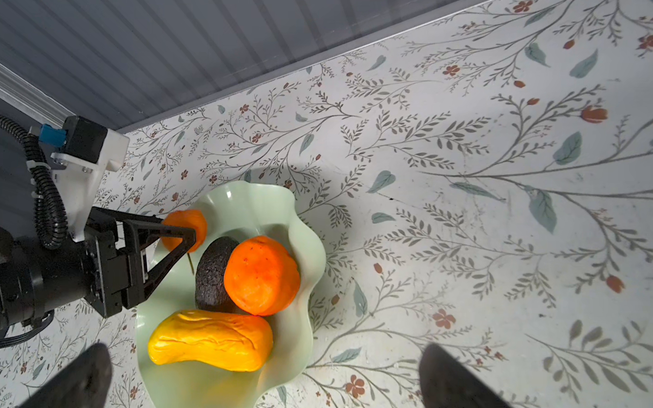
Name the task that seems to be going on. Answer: Moving fruit into or out of a bowl
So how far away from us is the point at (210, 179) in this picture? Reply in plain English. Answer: Depth: 45.8 centimeters.
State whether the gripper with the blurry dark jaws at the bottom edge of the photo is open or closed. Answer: Open
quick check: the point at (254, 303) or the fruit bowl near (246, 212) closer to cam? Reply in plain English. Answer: The point at (254, 303), I think.
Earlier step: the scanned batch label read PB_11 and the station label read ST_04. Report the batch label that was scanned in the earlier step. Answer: PB_11
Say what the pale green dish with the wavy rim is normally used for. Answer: It is normally used for holding or serving food.
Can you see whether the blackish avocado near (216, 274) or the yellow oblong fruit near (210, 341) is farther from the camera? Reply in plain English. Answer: The blackish avocado is more distant.
